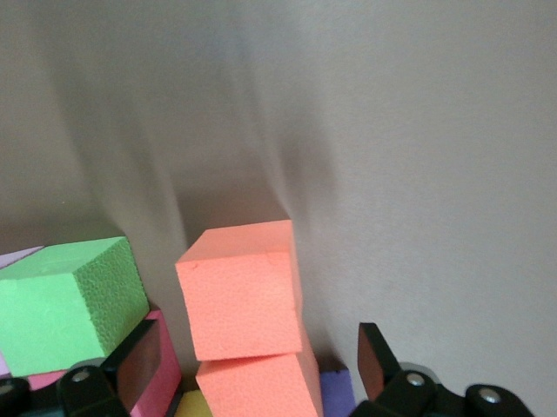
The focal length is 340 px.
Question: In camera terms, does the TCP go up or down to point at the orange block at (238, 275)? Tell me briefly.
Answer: Up, in its own frame.

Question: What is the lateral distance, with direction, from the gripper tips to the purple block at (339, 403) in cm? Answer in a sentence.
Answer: It comes to 5.1 centimetres right.

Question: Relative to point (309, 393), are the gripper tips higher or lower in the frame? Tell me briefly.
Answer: The gripper tips are higher in the frame.

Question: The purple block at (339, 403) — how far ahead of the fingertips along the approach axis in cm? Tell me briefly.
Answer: 6.2 centimetres ahead.

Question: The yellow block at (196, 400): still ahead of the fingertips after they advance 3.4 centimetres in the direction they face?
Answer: Yes

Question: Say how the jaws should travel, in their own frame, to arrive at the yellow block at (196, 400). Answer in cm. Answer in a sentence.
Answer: It's 5.5 centimetres left, 8.9 centimetres down and 8.4 centimetres forward in the gripper's frame.

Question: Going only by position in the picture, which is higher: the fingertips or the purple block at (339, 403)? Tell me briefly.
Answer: The fingertips are higher in the picture.

